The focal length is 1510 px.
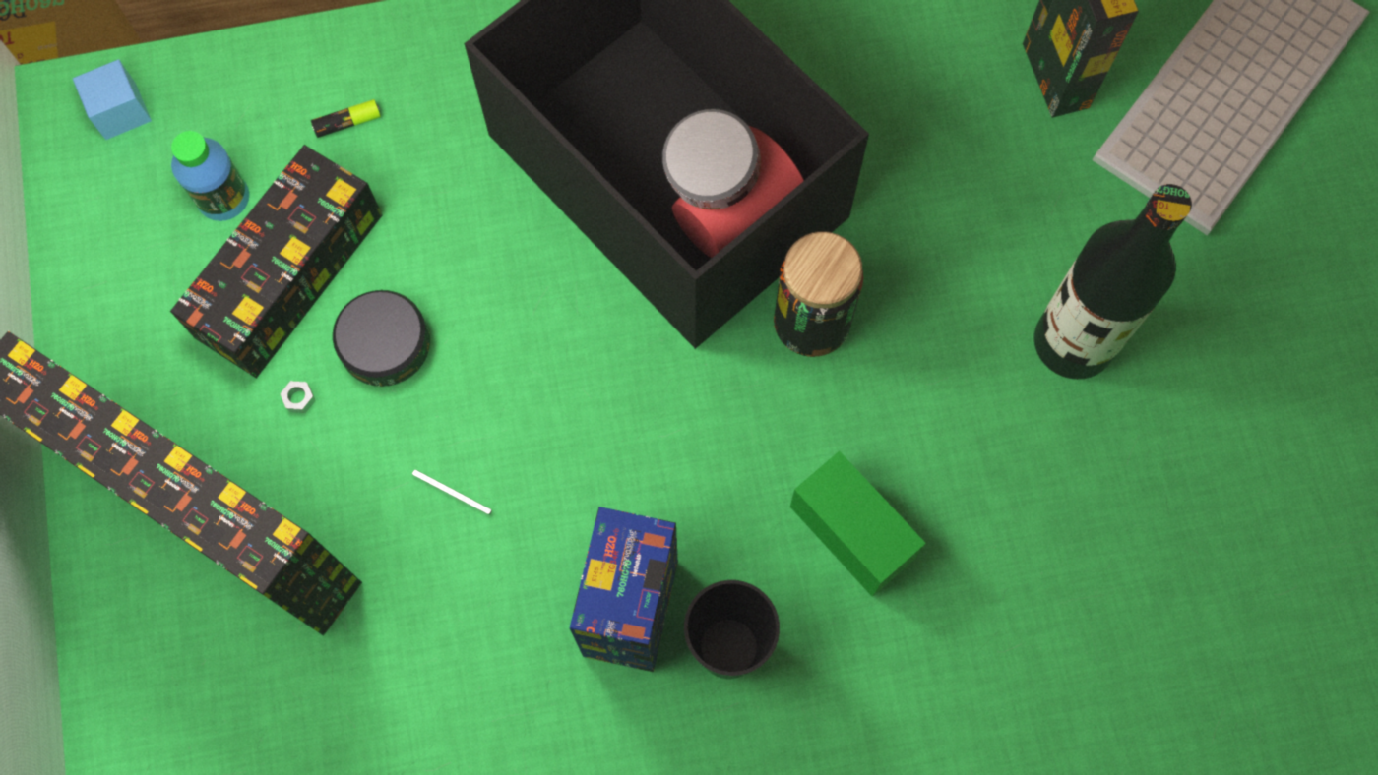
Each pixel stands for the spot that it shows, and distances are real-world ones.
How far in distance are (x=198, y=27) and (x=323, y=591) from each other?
1136 mm

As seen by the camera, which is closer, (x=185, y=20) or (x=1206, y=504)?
(x=1206, y=504)

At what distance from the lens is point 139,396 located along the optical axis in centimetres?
139.7

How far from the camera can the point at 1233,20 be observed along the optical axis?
1503 millimetres

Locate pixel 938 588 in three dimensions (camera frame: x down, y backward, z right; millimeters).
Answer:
(178, -1339, 221)

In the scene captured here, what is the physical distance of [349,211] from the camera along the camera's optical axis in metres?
1.385

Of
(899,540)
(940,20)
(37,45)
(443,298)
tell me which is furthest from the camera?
(37,45)

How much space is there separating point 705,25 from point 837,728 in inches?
25.36

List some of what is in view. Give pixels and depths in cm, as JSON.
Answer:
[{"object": "battery", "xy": [345, 118], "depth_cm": 146.7}, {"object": "bottle", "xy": [209, 176], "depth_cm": 137.9}]

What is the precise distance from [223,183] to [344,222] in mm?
120

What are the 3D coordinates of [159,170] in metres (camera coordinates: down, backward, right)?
(-0.210, -1.469, -0.513)

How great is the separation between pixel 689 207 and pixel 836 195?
13.2 centimetres

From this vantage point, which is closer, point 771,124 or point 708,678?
point 708,678

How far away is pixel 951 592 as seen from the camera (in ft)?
4.390

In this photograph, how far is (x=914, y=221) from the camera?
4.758 ft

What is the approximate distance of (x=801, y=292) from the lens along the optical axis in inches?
50.50

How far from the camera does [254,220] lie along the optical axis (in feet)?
4.505

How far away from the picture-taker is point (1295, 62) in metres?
1.484
